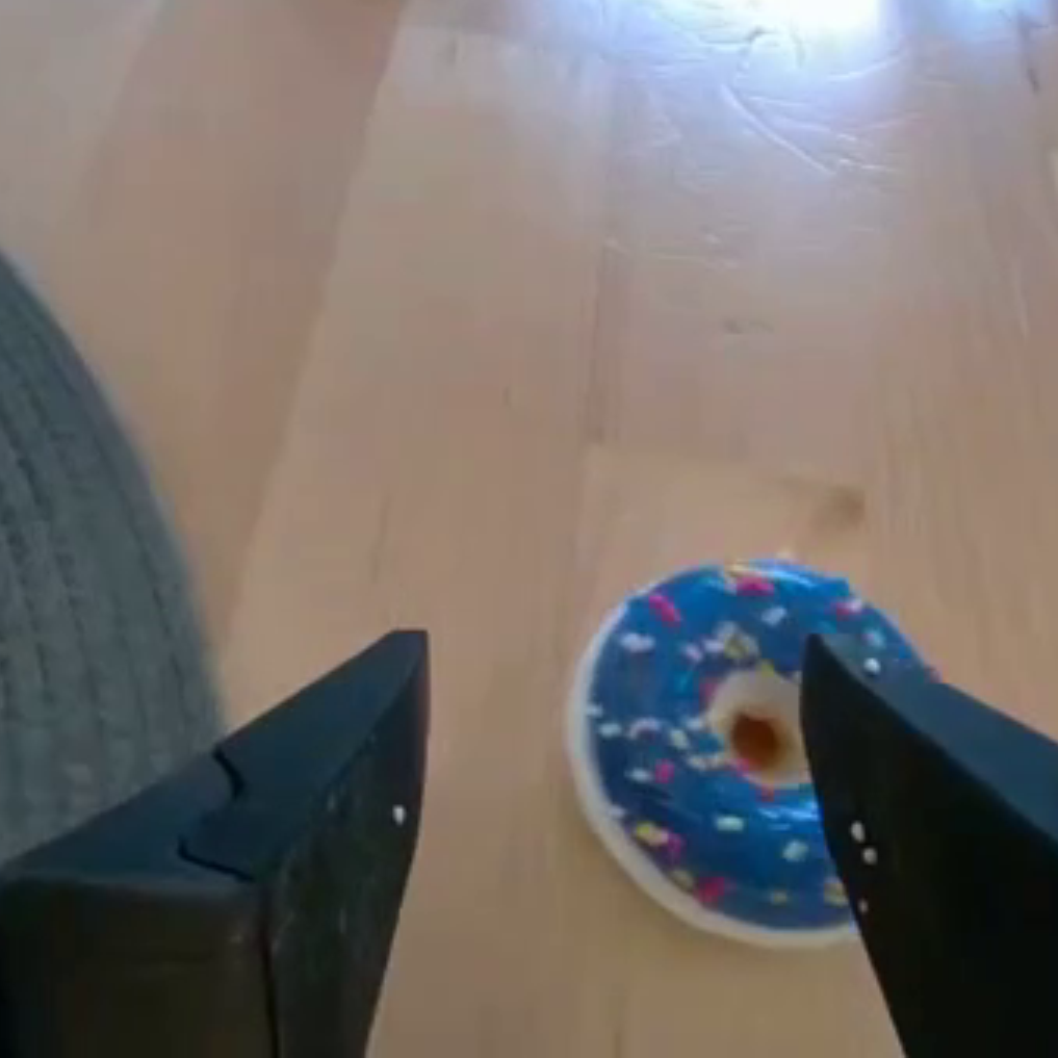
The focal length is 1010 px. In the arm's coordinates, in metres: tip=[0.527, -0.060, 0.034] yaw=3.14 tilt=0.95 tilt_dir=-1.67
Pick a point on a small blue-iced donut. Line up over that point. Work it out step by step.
Small blue-iced donut: at (734, 753)
Spot straight below the gripper: (574, 736)
Offset right in the picture ≈ 0.019 m
Offset up in the picture ≈ -0.001 m
Picture right, in the arm's axes = (cos(yaw), sin(yaw)) = (cos(3.14), sin(3.14)) = (-1.000, 0.002)
Picture up, in the arm's axes = (-sin(yaw), cos(yaw)) = (-0.002, -1.000)
Move = offset right · picture right + offset up · picture up = 0.019 · (-1.000, 0.002) + (-0.001) · (-0.002, -1.000) = (-0.019, 0.001) m
Goal = tip + move = (0.527, -0.060) + (-0.019, 0.001) = (0.508, -0.059) m
Distance to move = √((-0.019)² + 0.001²) = 0.019 m
Lined up to begin with (within 0.02 m)? 0.019 < 0.02, so yes
